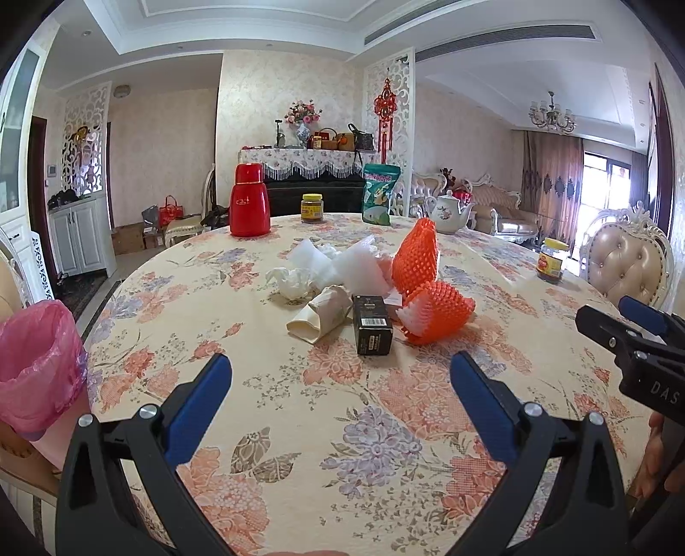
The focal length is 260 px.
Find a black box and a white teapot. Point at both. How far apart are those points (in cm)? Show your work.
Black box: pixel (369, 313), depth ~ 31.6 cm
White teapot: pixel (450, 213), depth ~ 91.4 cm
Gap in the image plane ~ 48.0 cm
Depth gap = 91.4 - 31.6 = 59.8 cm
Total distance = sqrt(gap in the image plane**2 + depth gap**2) = sqrt(48.0**2 + 59.8**2) = 76.7 cm
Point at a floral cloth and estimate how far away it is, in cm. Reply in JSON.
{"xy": [279, 163], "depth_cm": 241.2}
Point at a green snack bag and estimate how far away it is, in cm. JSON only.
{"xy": [381, 178], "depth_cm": 97.4}
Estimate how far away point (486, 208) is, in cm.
365.3
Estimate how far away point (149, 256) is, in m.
2.895
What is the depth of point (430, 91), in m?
3.168
